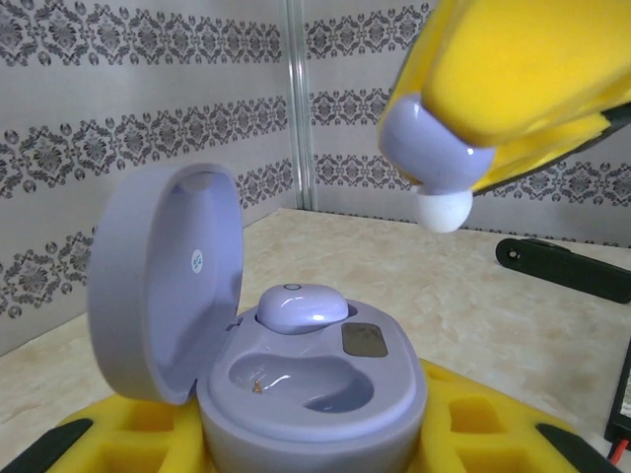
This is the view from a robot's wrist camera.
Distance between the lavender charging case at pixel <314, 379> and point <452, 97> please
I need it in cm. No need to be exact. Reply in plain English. I get 6 cm.
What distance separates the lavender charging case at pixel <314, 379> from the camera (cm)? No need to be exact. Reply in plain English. Depth: 7 cm.
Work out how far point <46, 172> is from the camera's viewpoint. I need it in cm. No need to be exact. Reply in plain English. I'd estimate 45 cm.
